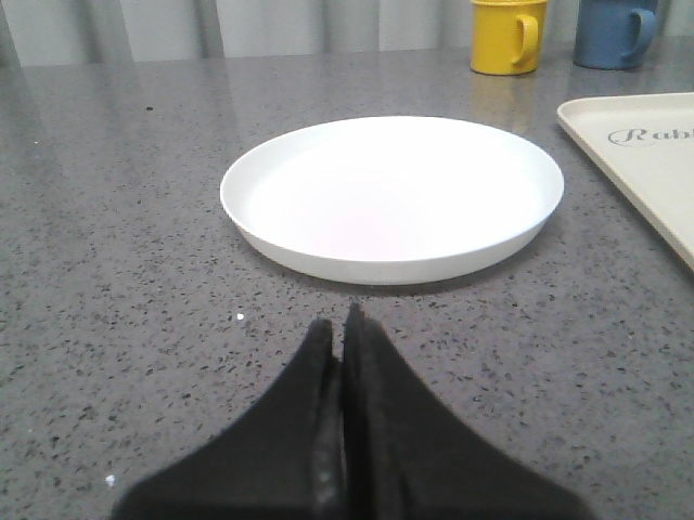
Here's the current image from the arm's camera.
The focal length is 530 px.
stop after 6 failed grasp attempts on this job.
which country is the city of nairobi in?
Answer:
kenya
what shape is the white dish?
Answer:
it's round and shallow with a smooth raised rim.
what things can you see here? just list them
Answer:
a white dish, two mugs, a cream tray-like item, a speckled countertop and dark gripper fingers
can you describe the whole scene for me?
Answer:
a shallow white dish sits on a dark speckled countertop, with a yellow mug and a blue mug behind it near the back edge. a cream tray-like item with some lettering on it is partly in view on the right. the dark gripper pokes in from the bottom of the photo.
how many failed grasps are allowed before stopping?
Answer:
6 failed attempts
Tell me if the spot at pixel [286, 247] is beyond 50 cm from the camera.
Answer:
no
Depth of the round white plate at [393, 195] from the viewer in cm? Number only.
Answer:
31.4
